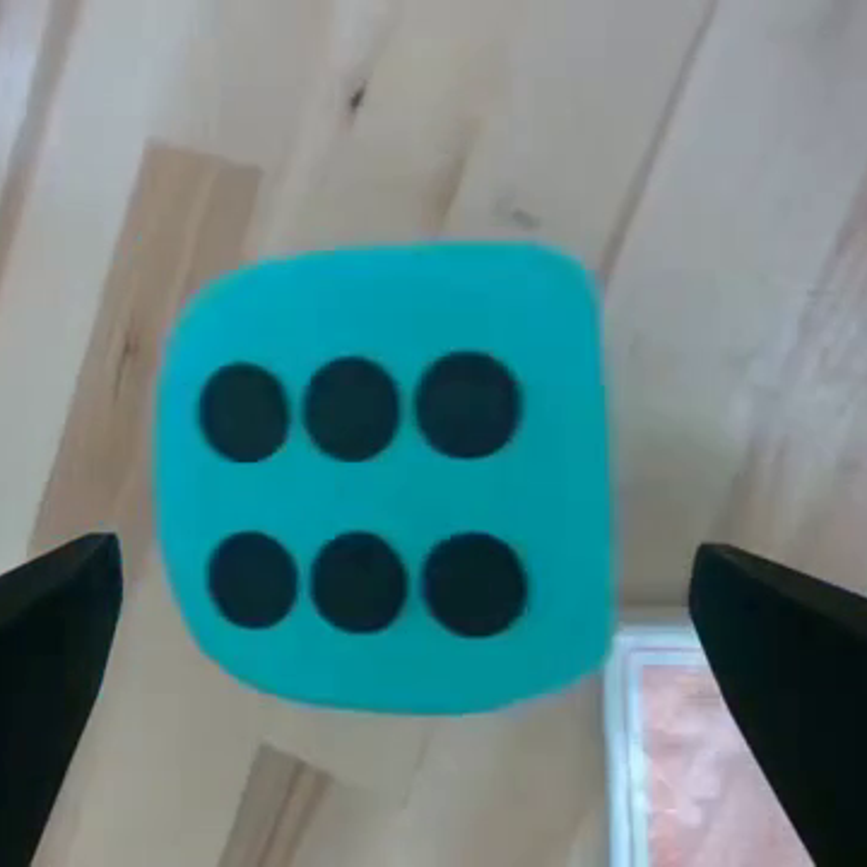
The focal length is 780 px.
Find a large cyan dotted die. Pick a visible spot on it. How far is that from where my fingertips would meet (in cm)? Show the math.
Where the fingertips would meet: at (410, 570), depth ≈ 10.9 cm
Large cyan dotted die: at (386, 492), depth ≈ 11.9 cm
Ahead = object depth − fingertip depth = 11.9 − 10.9 = 1.0 cm
Right of the fingertips ≈ -0.3 cm
Down from the fingertips ≈ -1.0 cm
Total distance = √(ahead² + right² + down²) = √(1.0² + (-0.3)² + (-1.0)²) = 1.4 cm
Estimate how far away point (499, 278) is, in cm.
11.5
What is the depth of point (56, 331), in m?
0.23
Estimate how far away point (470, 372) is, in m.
0.12
